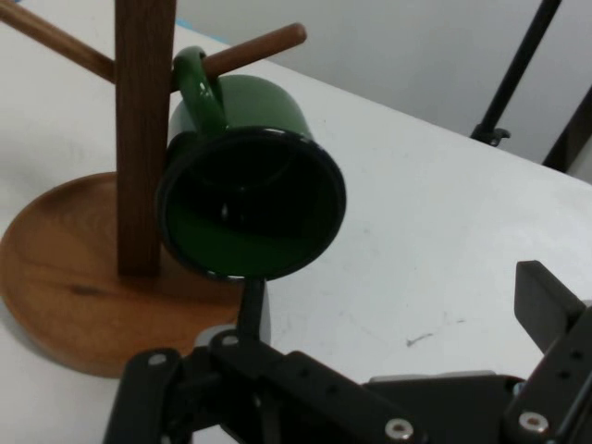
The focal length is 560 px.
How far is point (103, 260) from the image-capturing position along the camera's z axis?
32.4 cm

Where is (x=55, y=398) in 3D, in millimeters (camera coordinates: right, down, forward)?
(-116, 86, 273)

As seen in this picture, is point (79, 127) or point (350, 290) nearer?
point (350, 290)

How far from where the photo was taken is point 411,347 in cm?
33.9

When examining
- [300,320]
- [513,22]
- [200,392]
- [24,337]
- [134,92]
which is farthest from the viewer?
[513,22]

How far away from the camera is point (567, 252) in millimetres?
443

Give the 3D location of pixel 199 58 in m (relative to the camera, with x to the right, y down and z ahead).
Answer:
(-0.043, -0.072, 0.249)

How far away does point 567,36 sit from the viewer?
31.74 inches

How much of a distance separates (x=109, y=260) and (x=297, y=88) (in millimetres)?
284

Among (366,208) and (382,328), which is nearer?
(382,328)

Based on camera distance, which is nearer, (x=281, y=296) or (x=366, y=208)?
(x=281, y=296)

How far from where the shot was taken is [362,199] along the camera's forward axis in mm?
436

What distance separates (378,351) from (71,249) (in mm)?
189

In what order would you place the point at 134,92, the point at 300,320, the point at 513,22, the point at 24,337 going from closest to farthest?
the point at 134,92, the point at 24,337, the point at 300,320, the point at 513,22

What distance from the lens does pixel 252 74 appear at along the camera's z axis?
53.1cm

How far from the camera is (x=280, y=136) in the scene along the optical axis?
0.245m

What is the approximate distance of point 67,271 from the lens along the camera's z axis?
0.314 m

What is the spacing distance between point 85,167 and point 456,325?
27.4 centimetres

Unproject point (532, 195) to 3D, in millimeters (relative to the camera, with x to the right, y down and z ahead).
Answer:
(207, -22, 494)

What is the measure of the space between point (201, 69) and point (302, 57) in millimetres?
743

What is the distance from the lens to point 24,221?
32.6 cm

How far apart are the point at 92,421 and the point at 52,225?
123mm

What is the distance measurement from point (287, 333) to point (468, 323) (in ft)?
0.400
